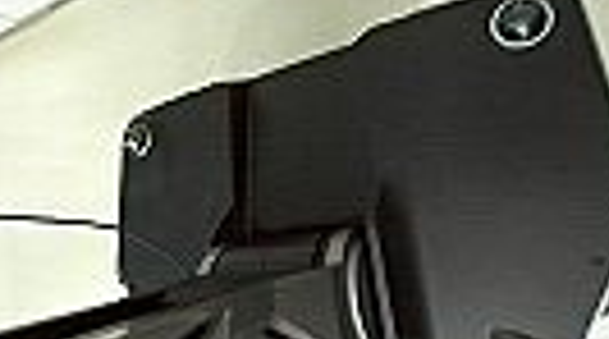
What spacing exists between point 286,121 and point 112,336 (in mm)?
415

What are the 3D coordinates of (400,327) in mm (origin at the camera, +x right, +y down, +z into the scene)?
(93, 153, 408)

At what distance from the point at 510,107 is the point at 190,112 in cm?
42.8

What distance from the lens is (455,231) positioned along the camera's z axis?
0.413 metres

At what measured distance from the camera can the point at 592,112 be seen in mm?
384

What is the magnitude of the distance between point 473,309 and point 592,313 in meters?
0.093

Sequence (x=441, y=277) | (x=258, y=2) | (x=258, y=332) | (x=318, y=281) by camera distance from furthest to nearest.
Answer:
(x=258, y=2)
(x=441, y=277)
(x=318, y=281)
(x=258, y=332)

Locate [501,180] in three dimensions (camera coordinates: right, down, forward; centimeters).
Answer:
(19.1, 1.1, 40.9)

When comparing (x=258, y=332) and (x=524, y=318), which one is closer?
(x=258, y=332)

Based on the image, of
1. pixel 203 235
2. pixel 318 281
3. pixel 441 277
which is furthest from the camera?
pixel 203 235

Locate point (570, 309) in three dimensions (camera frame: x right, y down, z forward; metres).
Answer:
(0.229, 0.121, 0.369)

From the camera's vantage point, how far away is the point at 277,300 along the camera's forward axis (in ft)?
1.023

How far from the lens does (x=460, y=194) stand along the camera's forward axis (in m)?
0.418

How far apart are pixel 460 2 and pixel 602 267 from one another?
0.946 ft

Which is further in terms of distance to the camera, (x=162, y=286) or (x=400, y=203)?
(x=162, y=286)

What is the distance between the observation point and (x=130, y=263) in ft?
2.057

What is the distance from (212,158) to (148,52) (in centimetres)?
60.0

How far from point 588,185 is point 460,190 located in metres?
0.107

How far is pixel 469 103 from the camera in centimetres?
42.8

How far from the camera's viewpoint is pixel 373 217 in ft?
1.504

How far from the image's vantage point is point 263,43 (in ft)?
2.892

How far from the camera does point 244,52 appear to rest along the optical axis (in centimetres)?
90.1

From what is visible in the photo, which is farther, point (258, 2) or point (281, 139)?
point (258, 2)
